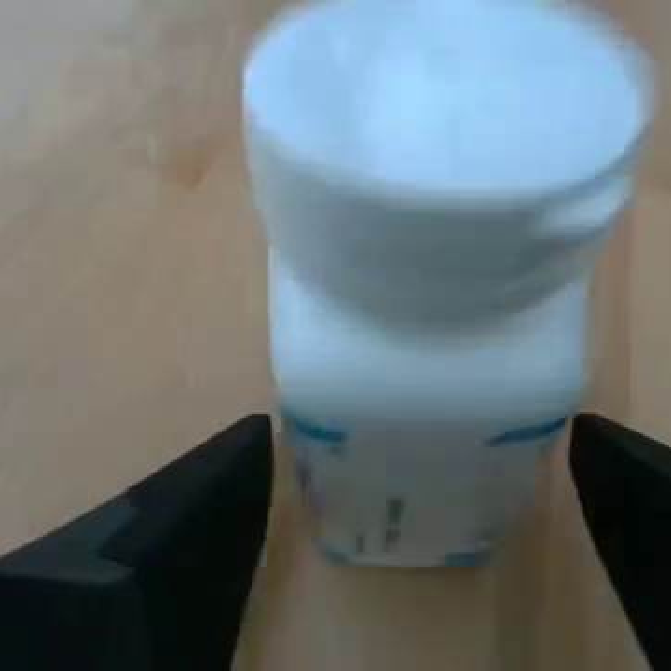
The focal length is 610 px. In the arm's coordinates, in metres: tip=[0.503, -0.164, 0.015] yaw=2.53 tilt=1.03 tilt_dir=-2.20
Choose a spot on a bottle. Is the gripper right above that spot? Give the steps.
Bottle: at (444, 114)
Where the gripper would land: (416, 446)
Offset right in the picture ~ -0.003 m
Offset up in the picture ~ 0.009 m
Picture right, in the arm's axes = (cos(yaw), sin(yaw)) = (cos(2.53), sin(2.53)) = (-0.819, 0.574)
Picture up, in the arm's axes = (-sin(yaw), cos(yaw)) = (-0.574, -0.819)
Move = offset right * picture right + offset up * picture up = -0.003 * (-0.819, 0.574) + 0.009 * (-0.574, -0.819) = (-0.003, -0.009) m
Goal = tip + move = (0.503, -0.164) + (-0.003, -0.009) = (0.500, -0.173) m
Distance to move = sqrt((-0.003)**2 + (-0.009)**2) = 0.009 m
Lined up (within 0.02 m)? 0.009 < 0.02, so yes
